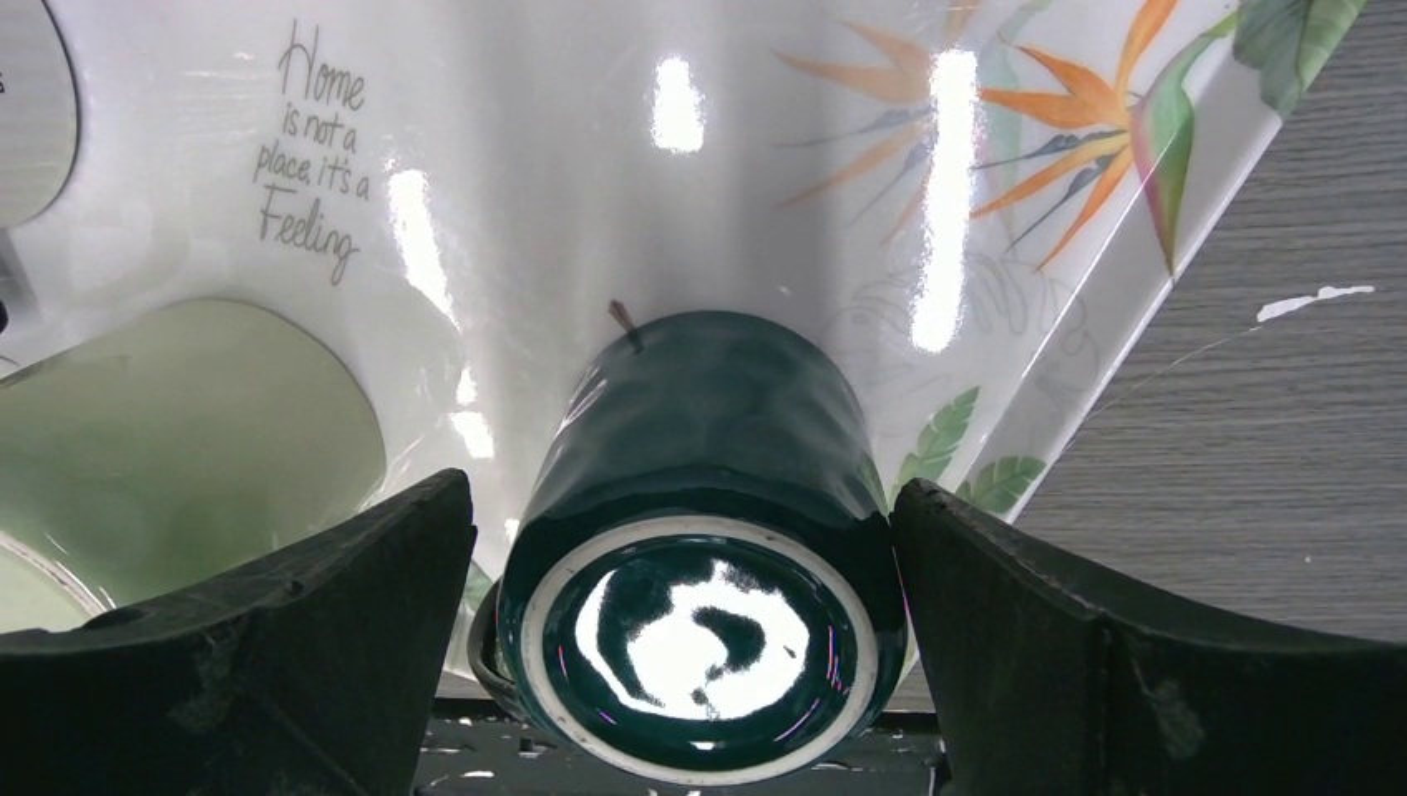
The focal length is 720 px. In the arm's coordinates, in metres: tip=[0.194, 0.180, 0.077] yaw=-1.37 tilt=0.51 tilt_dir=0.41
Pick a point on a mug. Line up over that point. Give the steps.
Mug: at (701, 630)
Spot straight below the gripper: (680, 493)
Gap right in the image ≈ 0.007 m
Gap up in the image ≈ -0.016 m
Image right, in the arm's axes = (cos(yaw), sin(yaw)) = (cos(-1.37), sin(-1.37)) = (0.199, -0.980)
Image up, in the arm's axes = (-sin(yaw), cos(yaw)) = (0.980, 0.199)
Move = gap right · image right + gap up · image up = 0.007 · (0.199, -0.980) + (-0.016) · (0.980, 0.199) = (-0.014, -0.010) m
Goal = tip + move = (0.194, 0.180) + (-0.014, -0.010) = (0.180, 0.170) m
Length of the move = √((-0.014)² + (-0.010)²) = 0.017 m
Already lined up (within 0.02 m)? 0.017 < 0.02, so yes
